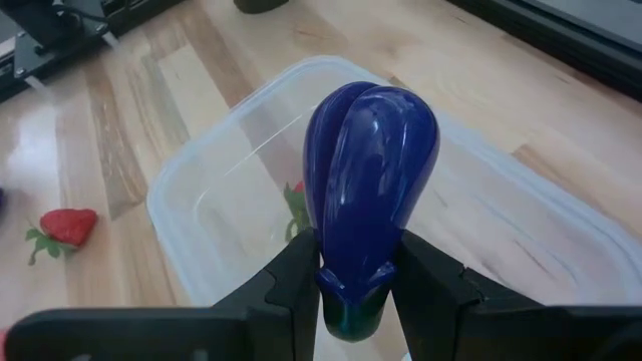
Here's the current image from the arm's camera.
**Does the purple eggplant at (370, 170) sit beyond the 5.1 cm mark from the camera?**
yes

**Does pixel (28, 266) sit beyond the 40 cm mark from the camera?**
no

**Does pixel (222, 271) sit beyond the 50 cm mark from the camera?**
no

**Does pixel (539, 21) sit beyond the 12 cm mark from the camera?**
yes

**Does pixel (479, 193) sit beyond the 10 cm mark from the camera?**
yes

**Does pixel (174, 117) sit beyond the 40 cm mark from the camera?**
no

**Find the depth of pixel (452, 156). In cm, please. Number only.**
22.3

